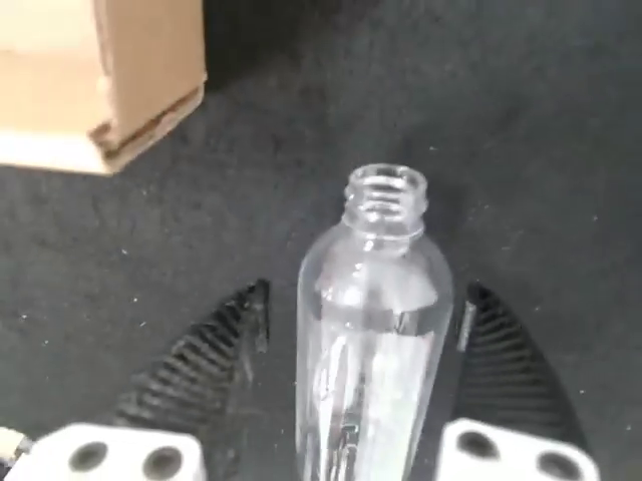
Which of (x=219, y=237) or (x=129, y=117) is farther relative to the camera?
(x=219, y=237)

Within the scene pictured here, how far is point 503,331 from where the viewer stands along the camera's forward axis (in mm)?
107

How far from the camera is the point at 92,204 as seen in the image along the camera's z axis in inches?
5.84

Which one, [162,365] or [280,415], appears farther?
[280,415]

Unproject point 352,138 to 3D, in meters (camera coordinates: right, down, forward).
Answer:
(0.010, -0.026, 0.124)

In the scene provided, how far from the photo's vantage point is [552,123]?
0.115 meters

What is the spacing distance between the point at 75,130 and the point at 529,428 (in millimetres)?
92

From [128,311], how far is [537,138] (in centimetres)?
14.9

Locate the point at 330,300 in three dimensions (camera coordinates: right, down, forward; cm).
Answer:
(0.4, 1.6, 11.0)

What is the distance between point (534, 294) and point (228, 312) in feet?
0.308

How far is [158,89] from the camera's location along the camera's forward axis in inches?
3.67

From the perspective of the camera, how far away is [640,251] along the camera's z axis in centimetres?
13.0

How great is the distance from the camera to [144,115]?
8.8 cm

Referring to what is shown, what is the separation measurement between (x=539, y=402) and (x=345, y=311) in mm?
44

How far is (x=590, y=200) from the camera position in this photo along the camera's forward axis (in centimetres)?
12.5

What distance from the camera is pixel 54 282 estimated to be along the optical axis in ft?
0.556

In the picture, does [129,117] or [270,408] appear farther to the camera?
[270,408]

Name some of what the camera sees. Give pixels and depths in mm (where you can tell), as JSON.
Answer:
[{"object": "box", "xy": [109, 69], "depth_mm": 74}, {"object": "uncapped clear bottle", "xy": [372, 330]}]
